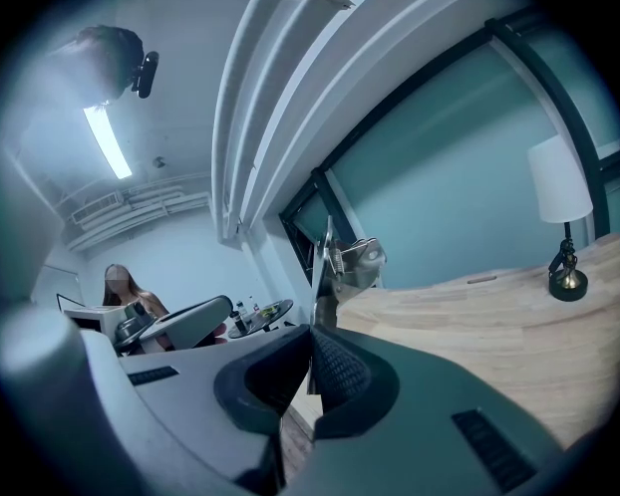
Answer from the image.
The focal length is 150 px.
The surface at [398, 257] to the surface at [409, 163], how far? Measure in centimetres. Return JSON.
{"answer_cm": 68.6}
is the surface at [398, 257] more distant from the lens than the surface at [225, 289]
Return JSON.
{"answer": false}
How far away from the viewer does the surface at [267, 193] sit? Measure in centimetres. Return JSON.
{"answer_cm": 162.8}
